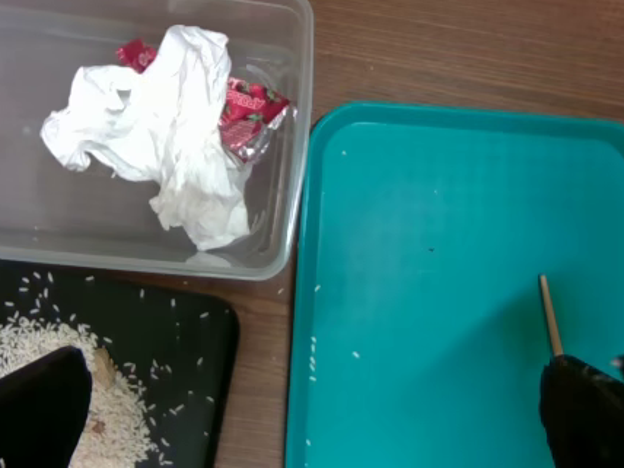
Q1. Work out how far the gripper fingertips are from the chopstick.
A1. Right now, the chopstick is 363 mm from the gripper tips.

Q2. Tell me whether the jaws would still fall short of the teal tray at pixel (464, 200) once pushed 200 mm along their axis. (Y/N)
A2. Y

Q3. Should the jaws be shifted right to match up with the teal tray? (Y/N)
A3. Y

